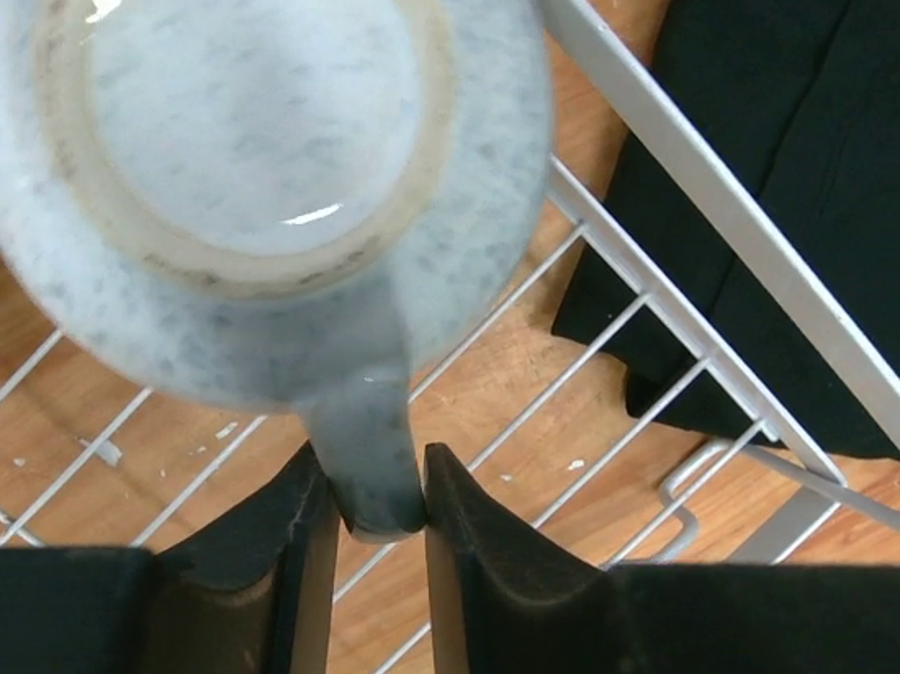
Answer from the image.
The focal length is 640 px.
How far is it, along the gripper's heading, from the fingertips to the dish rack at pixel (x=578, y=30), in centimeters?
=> 3.1 cm.
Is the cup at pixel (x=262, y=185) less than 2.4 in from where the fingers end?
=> Nope.
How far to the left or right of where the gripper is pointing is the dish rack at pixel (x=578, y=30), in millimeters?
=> 32 mm to the right.
